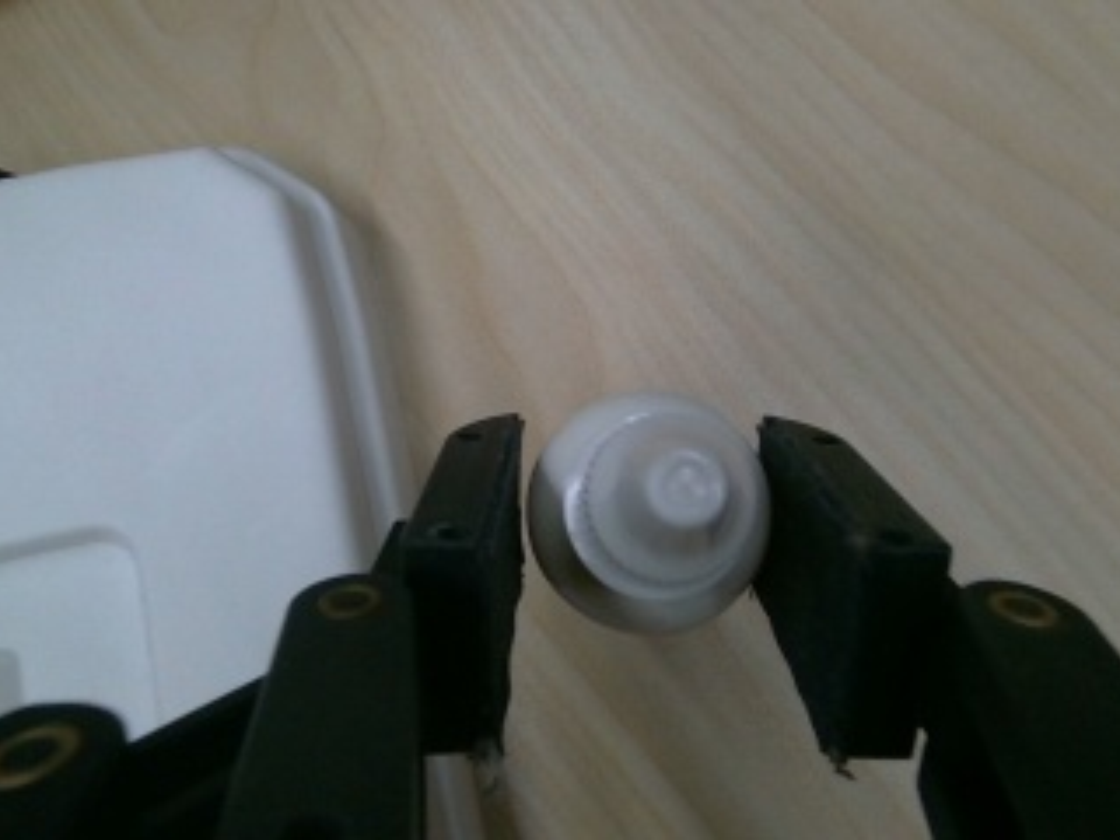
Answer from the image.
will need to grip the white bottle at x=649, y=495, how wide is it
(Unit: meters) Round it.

0.03m

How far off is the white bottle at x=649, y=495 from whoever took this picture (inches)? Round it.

3in

